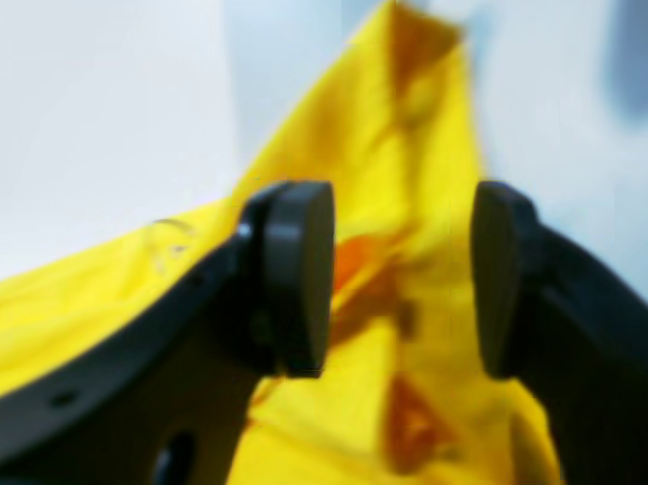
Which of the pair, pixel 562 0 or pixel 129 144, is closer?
pixel 562 0

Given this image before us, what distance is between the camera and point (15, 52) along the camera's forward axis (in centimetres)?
48.6

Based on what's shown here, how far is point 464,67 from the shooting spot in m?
0.234

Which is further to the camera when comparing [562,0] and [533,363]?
[562,0]

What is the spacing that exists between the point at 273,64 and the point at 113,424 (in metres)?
0.282

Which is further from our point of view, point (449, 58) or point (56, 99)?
point (56, 99)

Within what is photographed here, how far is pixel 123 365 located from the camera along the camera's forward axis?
6.7 cm

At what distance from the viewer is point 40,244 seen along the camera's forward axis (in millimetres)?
397

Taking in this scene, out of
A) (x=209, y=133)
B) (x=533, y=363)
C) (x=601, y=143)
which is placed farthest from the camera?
(x=209, y=133)

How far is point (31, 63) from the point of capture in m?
0.467

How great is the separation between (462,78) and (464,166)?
0.172 ft

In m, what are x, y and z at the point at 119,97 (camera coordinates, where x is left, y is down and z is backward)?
(0.153, -0.111, -0.387)

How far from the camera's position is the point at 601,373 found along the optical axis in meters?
0.060

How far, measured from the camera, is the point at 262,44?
31.6cm

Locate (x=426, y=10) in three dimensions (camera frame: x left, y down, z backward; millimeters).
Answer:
(-58, -130, -255)

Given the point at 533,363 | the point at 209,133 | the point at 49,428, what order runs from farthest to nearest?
1. the point at 209,133
2. the point at 533,363
3. the point at 49,428

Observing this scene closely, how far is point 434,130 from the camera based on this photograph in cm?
21.8

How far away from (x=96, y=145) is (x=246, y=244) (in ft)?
1.137

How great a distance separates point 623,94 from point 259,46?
0.224 m

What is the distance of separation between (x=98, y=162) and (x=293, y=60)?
0.584 feet

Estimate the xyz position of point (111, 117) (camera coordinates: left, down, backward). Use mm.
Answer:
(159, -96, -387)

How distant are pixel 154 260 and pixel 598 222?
0.843ft

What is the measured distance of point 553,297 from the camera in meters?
0.069
